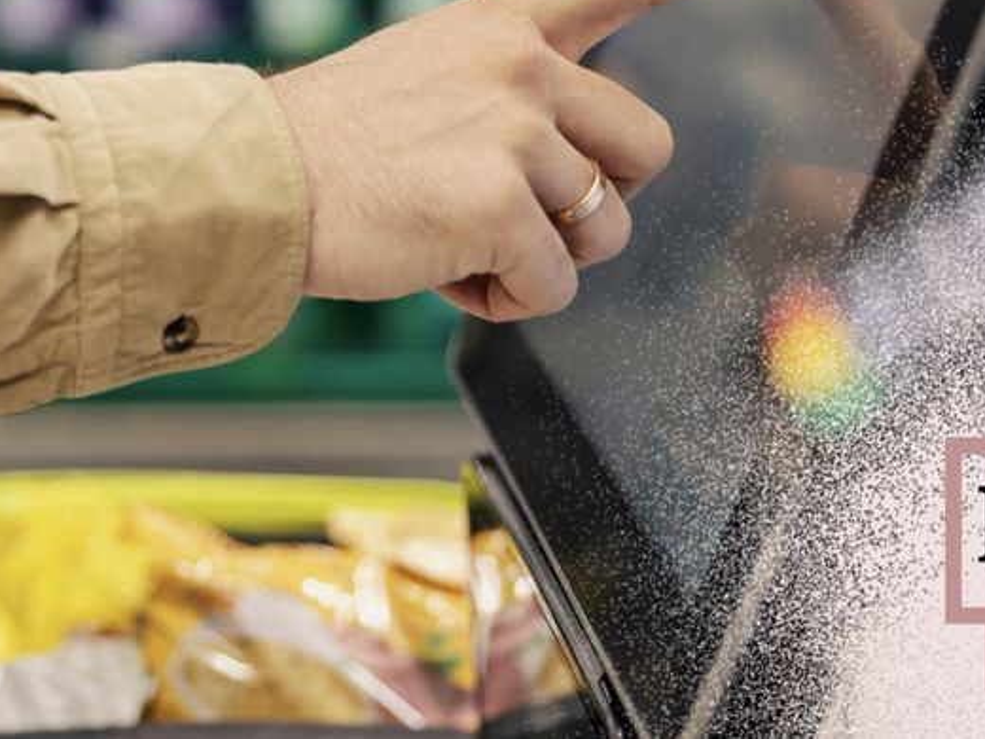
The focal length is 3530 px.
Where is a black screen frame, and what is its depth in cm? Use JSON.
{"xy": [963, 59], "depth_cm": 114.0}
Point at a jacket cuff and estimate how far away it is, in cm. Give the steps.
Position in the image: (179, 216)
Edge pixels: (175, 67), (182, 368)
Apparent size = √((182 - 175)² + (368 - 67)²) = 301 px
True size ≈ 10.2 cm
Distance = focal length · true size / apparent size = 3530 · 10.2 / 301 = 119.6 cm
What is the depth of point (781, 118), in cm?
125.2
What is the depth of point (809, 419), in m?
1.182
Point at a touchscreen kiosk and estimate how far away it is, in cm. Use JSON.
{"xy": [785, 116], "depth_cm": 125.0}
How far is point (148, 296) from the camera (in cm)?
118.5
